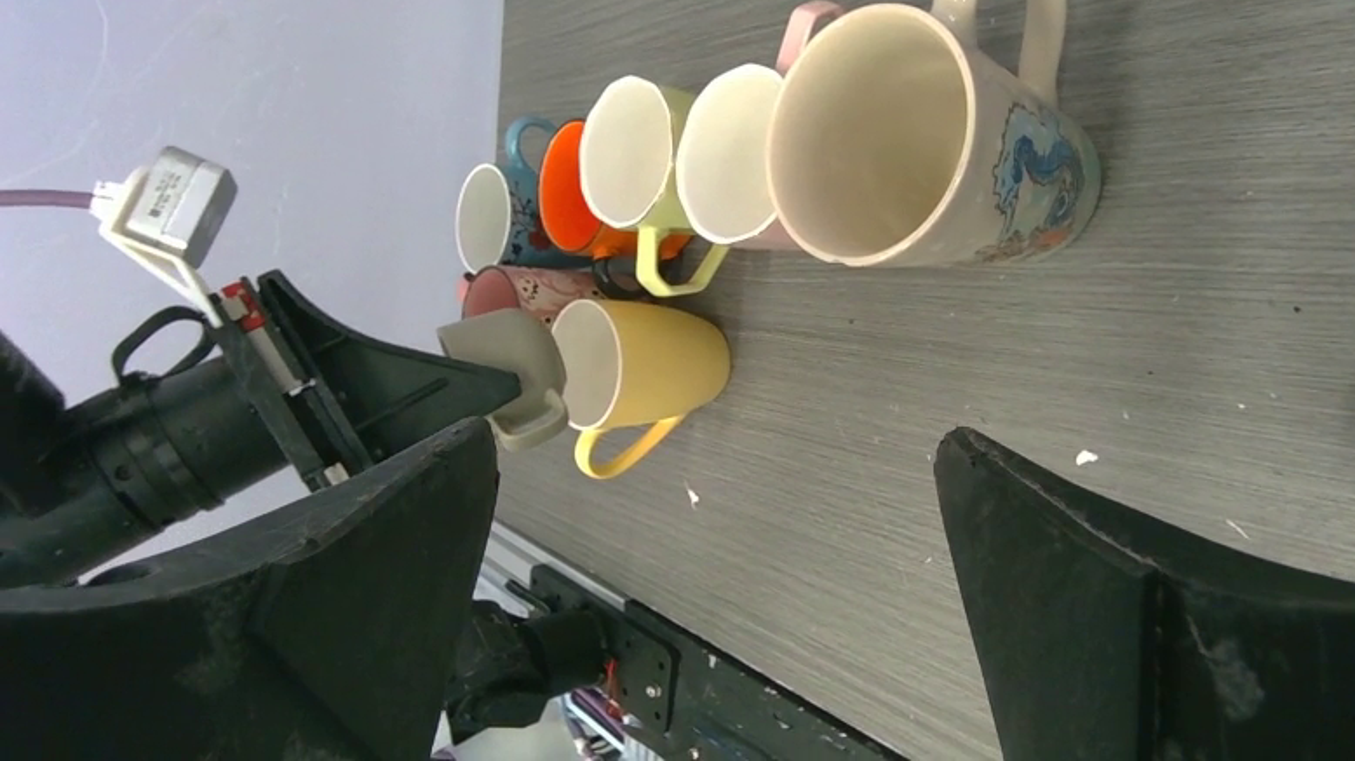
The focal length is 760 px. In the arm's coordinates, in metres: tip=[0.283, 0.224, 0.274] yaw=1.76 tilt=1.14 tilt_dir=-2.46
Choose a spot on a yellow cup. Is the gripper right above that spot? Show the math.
Yellow cup: at (643, 352)
Going straight down, the gripper lands at: (1141, 413)
Error right in the image ≈ -0.246 m
Error up in the image ≈ 0.034 m
Image right, in the arm's axes = (cos(yaw), sin(yaw)) = (cos(1.76), sin(1.76)) = (-0.188, 0.982)
Image up, in the arm's axes = (-sin(yaw), cos(yaw)) = (-0.982, -0.188)
Move = error right · image right + error up · image up = -0.246 · (-0.188, 0.982) + 0.034 · (-0.982, -0.188) = (0.013, -0.248) m
Target = tip + move = (0.283, 0.224) + (0.013, -0.248) = (0.296, -0.024) m
Distance to move = √(0.013² + (-0.248)²) = 0.248 m
Lined up (within 0.02 m)? 0.248 ≥ 0.02, so no
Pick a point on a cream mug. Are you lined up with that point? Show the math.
Cream mug: at (991, 195)
Going straight down, the gripper lands at: (1141, 413)
Error right in the image ≈ -0.010 m
Error up in the image ≈ 0.078 m
Image right, in the arm's axes = (cos(yaw), sin(yaw)) = (cos(1.76), sin(1.76)) = (-0.188, 0.982)
Image up, in the arm's axes = (-sin(yaw), cos(yaw)) = (-0.982, -0.188)
Move = error right · image right + error up · image up = -0.010 · (-0.188, 0.982) + 0.078 · (-0.982, -0.188) = (-0.075, -0.024) m
Target = tip + move = (0.283, 0.224) + (-0.075, -0.024) = (0.208, 0.200) m
Distance to move = √((-0.075)² + (-0.024)²) = 0.079 m
Lined up (within 0.02 m)? 0.079 ≥ 0.02, so no
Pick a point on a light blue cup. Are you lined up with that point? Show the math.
Light blue cup: at (500, 228)
Going straight down, the gripper lands at: (1141, 413)
Error right in the image ≈ -0.382 m
Error up in the image ≈ 0.127 m
Image right, in the arm's axes = (cos(yaw), sin(yaw)) = (cos(1.76), sin(1.76)) = (-0.188, 0.982)
Image up, in the arm's axes = (-sin(yaw), cos(yaw)) = (-0.982, -0.188)
Move = error right · image right + error up · image up = -0.382 · (-0.188, 0.982) + 0.127 · (-0.982, -0.188) = (-0.053, -0.399) m
Target = tip + move = (0.283, 0.224) + (-0.053, -0.399) = (0.230, -0.175) m
Distance to move = √((-0.053)² + (-0.399)²) = 0.403 m
Lined up (within 0.02 m)? 0.403 ≥ 0.02, so no
